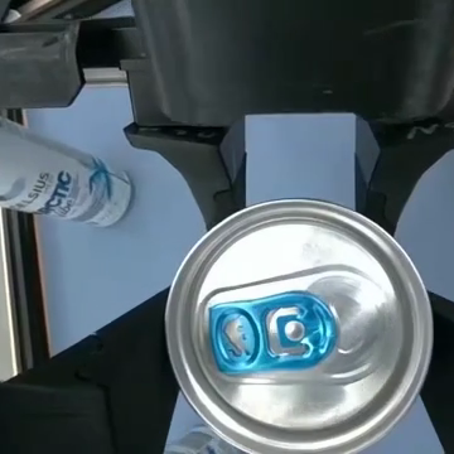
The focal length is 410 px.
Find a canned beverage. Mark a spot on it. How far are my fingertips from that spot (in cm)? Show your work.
Where the fingertips would meet: pixel (293, 301), depth: about 11.0 cm
Canned beverage: pixel (298, 310), depth: about 7.9 cm
Forward = object depth - fingertip depth = 7.9 - 11.0 = -3.1 cm
Right of the fingertips: about -0.2 cm
Down from the fingertips: about -0.3 cm
Total distance = sqrt(forward^2 + right^2 + down^2) = sqrt((-3.1)^2 + (-0.2)^2 + (-0.3)^2) = 3.1 cm
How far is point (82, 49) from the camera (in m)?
0.114
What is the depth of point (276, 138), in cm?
33.7
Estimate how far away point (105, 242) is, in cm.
37.6
